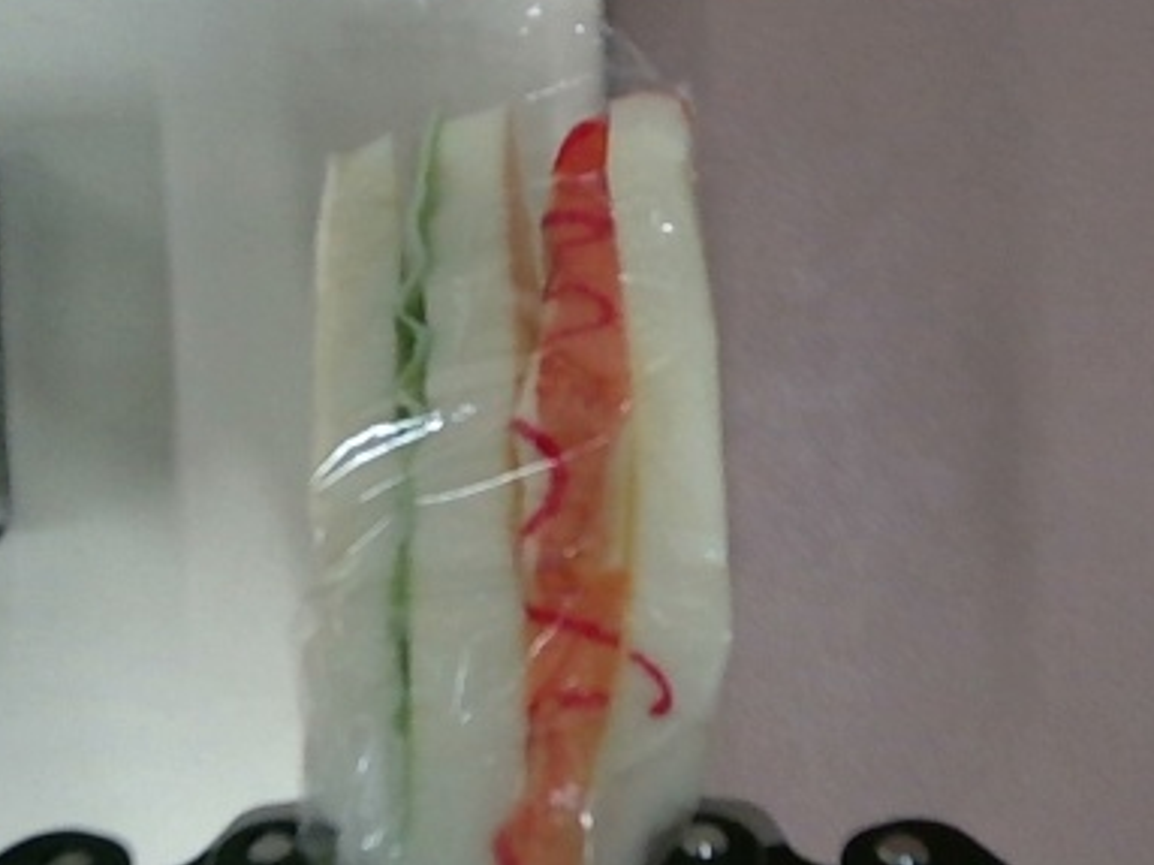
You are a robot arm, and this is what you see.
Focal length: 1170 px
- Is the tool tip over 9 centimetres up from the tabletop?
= Nope
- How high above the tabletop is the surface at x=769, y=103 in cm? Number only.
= 0.0
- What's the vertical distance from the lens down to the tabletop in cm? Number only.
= 21.7
